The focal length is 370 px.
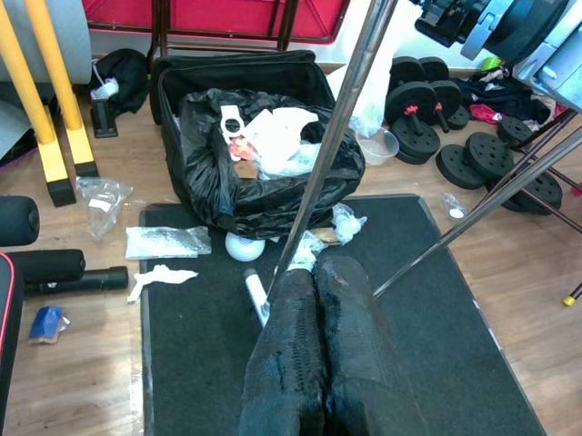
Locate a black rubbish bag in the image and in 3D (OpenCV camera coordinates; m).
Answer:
(227, 173), at (-0.148, -0.095, 0.797)

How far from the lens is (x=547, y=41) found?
22.8 cm

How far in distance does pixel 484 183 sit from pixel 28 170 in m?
1.448

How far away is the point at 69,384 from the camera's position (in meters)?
0.710

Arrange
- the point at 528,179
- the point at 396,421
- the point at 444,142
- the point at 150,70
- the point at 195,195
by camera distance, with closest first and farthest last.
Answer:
the point at 396,421
the point at 528,179
the point at 195,195
the point at 150,70
the point at 444,142

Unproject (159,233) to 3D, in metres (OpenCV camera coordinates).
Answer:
(-0.334, 0.042, 0.896)

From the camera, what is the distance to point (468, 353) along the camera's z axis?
981 mm

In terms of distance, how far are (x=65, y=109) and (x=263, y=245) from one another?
602mm

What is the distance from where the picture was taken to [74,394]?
704 millimetres

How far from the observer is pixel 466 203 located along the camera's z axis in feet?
4.287

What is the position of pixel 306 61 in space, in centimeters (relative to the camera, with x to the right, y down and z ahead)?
(3.0, -43.3, 101.7)

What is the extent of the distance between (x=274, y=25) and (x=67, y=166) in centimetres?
73.1

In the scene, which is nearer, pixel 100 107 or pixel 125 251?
pixel 125 251

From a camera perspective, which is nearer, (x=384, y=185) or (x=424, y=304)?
(x=424, y=304)

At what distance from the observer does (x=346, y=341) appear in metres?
0.068

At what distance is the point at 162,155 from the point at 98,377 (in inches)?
23.22

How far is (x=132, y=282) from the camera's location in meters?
0.830

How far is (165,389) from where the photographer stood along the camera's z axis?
732mm
